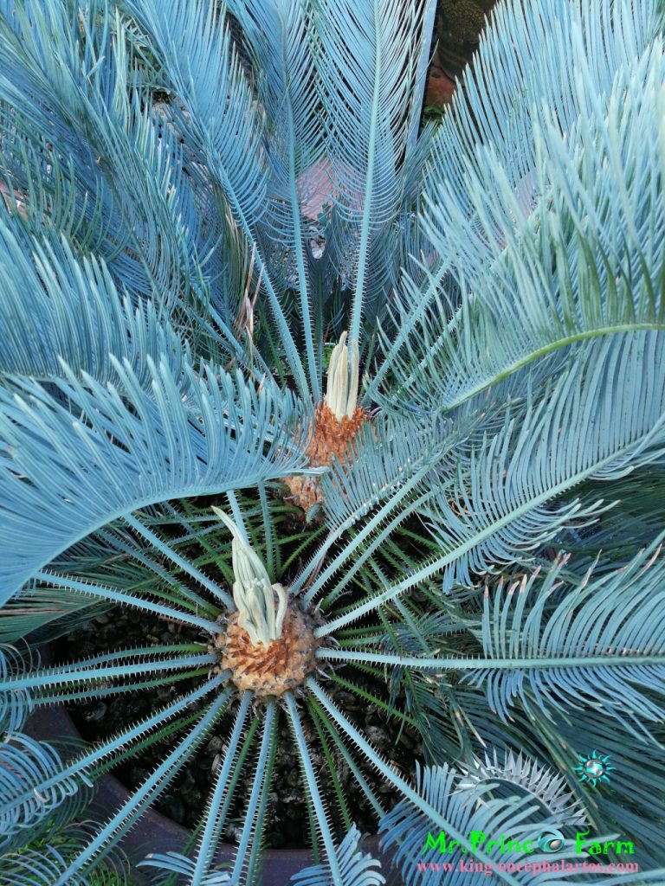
Q1. In terms of depth, which comes first from the camera: the brown woolly crown at column 326, row 450 or the cream colored new shoot at column 254, row 591?
A1. The cream colored new shoot

Q2. How much length does the brown woolly crown at column 326, row 450 have?
A2. About 15.3 cm

